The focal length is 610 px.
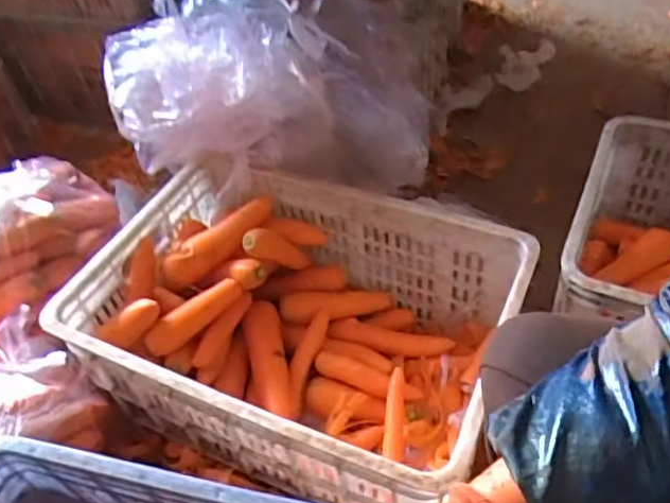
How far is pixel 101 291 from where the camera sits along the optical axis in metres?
0.837

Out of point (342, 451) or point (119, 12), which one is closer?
point (342, 451)

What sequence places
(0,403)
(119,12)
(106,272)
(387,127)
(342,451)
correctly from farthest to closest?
(119,12), (387,127), (106,272), (0,403), (342,451)

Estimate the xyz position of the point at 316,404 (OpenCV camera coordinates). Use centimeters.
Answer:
(-2.6, 21.9, 87.5)

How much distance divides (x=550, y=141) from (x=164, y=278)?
95.2cm

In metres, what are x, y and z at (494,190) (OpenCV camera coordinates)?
(0.345, -0.132, 1.312)

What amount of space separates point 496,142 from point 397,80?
1.138 feet

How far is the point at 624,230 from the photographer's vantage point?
3.465 ft

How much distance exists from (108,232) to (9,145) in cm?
73.1

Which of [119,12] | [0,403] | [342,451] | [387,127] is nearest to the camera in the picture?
[342,451]

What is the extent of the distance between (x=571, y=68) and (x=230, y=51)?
1.072 metres

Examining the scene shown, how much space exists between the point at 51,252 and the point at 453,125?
3.134 feet

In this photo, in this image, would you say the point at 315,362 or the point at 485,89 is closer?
the point at 315,362

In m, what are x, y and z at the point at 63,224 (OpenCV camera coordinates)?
(-0.381, -0.038, 0.874)

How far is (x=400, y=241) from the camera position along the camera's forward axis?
90.7cm

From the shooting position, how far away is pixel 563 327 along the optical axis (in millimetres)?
437

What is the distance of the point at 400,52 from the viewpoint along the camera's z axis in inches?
48.66

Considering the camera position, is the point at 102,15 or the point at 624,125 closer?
the point at 624,125

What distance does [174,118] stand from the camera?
0.857 m

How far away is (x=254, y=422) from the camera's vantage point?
64.3 cm

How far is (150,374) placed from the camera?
0.688 m

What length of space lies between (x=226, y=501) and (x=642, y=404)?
15.04 inches

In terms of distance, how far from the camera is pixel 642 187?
0.995 meters
